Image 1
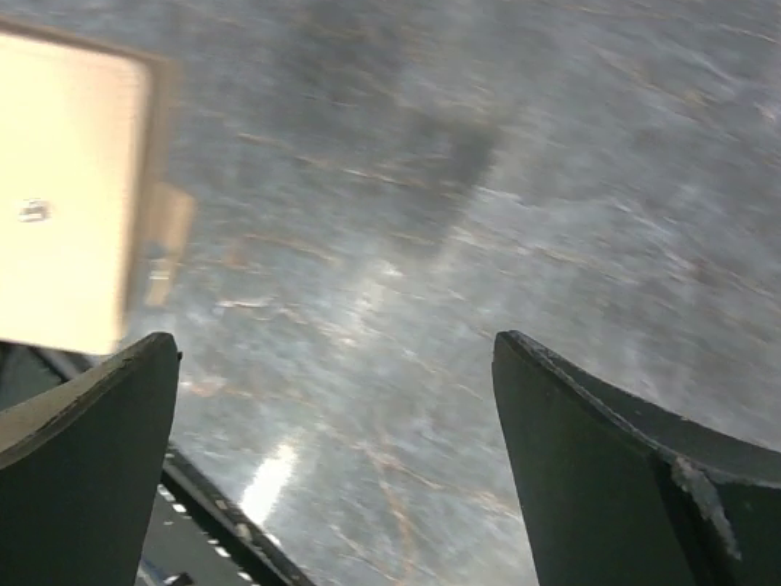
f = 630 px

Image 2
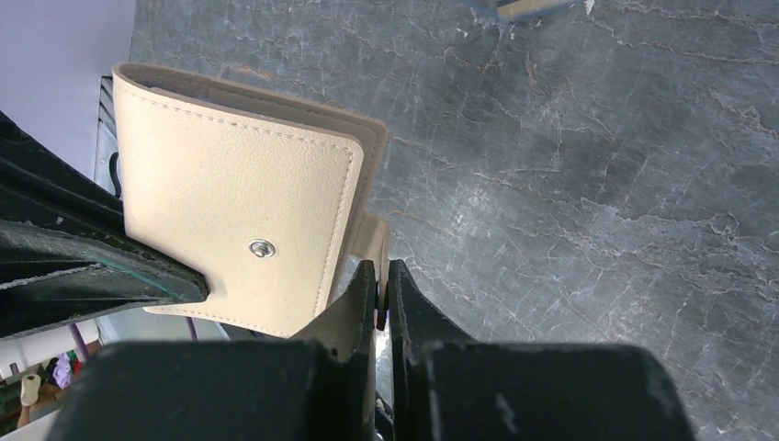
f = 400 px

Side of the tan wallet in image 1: left.
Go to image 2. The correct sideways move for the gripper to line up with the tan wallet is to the left.
